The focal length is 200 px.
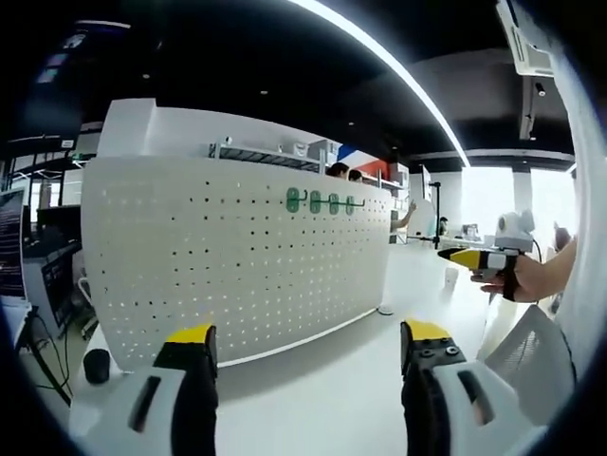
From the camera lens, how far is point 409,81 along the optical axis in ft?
4.994

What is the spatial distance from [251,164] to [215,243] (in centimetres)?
13.8

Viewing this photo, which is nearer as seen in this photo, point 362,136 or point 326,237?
point 326,237

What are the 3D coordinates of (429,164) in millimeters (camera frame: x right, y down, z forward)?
(3335, -1836, 4514)

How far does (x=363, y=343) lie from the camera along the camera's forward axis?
405mm

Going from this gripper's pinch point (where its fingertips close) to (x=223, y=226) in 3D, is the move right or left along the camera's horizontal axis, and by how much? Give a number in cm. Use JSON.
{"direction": "left", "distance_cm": 12.6}

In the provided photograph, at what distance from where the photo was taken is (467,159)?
11.132 feet

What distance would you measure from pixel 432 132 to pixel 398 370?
435.5cm

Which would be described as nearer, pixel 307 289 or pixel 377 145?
pixel 307 289

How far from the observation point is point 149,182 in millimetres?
213

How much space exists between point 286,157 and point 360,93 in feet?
4.765

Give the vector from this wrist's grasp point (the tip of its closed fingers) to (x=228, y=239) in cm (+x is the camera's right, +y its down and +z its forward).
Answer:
(-12.0, -3.9, 17.2)

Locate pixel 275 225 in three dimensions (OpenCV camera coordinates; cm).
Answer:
(-5.4, -1.2, 34.5)

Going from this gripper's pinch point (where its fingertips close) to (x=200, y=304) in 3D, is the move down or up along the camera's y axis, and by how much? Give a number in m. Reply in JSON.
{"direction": "down", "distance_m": 0.065}

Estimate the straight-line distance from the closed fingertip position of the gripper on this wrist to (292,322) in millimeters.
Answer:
299

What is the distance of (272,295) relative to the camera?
355 mm

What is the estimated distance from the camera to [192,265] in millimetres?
264

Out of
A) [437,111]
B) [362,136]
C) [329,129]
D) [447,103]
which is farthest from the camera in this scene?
[362,136]

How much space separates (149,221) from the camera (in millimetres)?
219

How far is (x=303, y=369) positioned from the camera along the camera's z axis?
0.321m

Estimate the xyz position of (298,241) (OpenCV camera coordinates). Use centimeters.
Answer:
(-1.6, 1.8, 37.7)

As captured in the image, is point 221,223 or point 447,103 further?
point 447,103

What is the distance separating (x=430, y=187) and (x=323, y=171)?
1.505m

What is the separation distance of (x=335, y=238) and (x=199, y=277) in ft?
0.931

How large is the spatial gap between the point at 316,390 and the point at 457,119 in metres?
4.257

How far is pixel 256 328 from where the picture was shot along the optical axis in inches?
13.35

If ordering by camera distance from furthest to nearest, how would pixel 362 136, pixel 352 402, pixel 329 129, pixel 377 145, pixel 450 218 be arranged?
pixel 450 218
pixel 377 145
pixel 362 136
pixel 329 129
pixel 352 402
